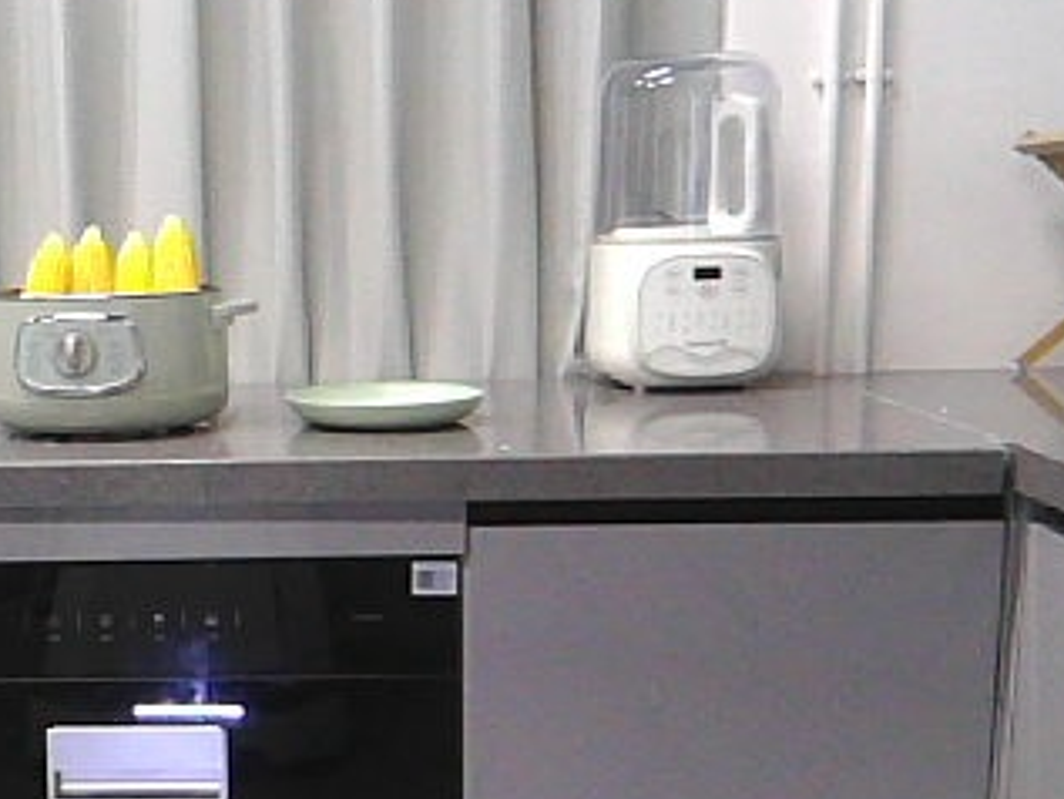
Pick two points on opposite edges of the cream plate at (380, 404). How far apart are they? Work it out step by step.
Real size ≈ 17.9 cm
Edge pixels: (290, 404), (478, 404)
Size in the image = 478 − 290 = 188 px
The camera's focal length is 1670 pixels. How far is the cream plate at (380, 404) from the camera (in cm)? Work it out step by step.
Depth = focal length × real size / size in the image = 1670 × 17.9 / 188 = 159.0 cm
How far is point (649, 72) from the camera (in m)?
1.837
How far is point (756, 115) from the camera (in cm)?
178.8
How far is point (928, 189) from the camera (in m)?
1.963
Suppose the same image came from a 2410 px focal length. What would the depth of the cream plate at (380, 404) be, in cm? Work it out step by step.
Depth = focal length × real size / size in the image = 2410 × 17.9 / 188 = 229.5 cm
